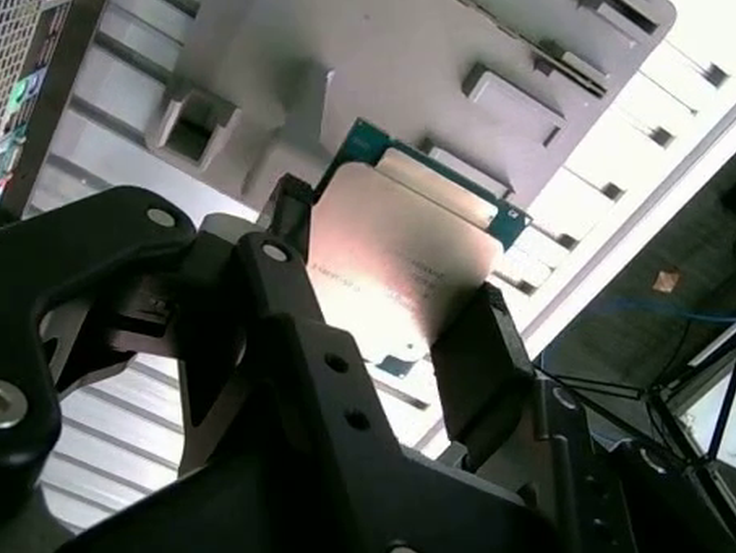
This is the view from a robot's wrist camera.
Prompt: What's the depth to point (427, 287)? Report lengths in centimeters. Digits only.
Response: 15.2

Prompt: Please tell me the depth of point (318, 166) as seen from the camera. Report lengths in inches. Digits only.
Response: 9.2

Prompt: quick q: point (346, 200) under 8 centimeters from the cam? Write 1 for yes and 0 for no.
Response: 0

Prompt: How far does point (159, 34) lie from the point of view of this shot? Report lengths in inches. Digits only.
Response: 13.6

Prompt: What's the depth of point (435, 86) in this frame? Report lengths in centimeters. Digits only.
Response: 35.8

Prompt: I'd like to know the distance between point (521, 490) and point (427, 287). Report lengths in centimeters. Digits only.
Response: 6.1

